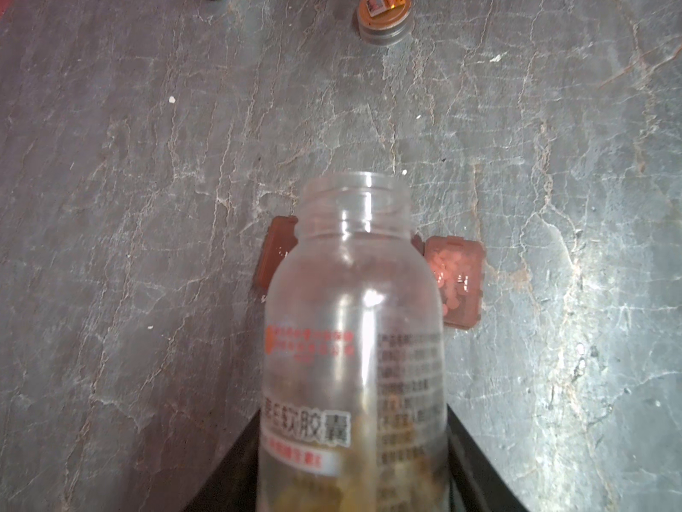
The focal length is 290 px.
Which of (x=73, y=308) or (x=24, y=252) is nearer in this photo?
(x=73, y=308)

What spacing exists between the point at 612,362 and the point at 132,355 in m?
0.27

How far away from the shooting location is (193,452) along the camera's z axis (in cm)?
16.6

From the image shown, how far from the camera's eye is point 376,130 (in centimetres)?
19.2

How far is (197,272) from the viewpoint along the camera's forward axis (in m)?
0.20

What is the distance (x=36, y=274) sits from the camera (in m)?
0.23

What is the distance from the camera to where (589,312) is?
0.14 metres

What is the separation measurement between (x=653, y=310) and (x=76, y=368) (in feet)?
1.09

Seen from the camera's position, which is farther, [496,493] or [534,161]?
[534,161]

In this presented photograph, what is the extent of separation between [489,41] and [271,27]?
17.0cm

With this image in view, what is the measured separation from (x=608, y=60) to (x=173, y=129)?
30.3cm

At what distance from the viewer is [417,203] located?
17.2 cm

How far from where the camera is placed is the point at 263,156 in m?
0.21

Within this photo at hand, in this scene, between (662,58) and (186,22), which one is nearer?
(662,58)

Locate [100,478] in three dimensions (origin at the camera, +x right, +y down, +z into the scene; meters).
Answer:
(-0.140, 0.121, 0.174)

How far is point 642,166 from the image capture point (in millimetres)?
149

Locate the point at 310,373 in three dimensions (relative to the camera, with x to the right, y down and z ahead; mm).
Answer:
(-6, 23, 62)

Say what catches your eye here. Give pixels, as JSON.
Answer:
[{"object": "clear uncapped bottle", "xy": [354, 319]}]
